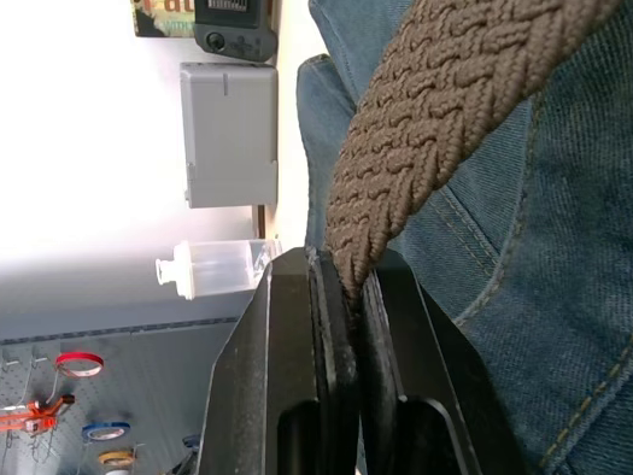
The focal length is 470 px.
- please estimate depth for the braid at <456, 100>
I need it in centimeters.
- The depth is 6.8 centimeters.
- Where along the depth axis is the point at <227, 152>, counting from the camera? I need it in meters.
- The point at <227, 152> sits about 0.627 meters away.
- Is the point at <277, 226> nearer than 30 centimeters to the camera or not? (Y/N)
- N
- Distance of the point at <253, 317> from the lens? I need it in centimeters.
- 6.7 centimeters, roughly.
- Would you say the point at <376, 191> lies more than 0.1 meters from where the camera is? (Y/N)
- N
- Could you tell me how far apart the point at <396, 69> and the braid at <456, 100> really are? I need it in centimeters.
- ~1.6 centimeters
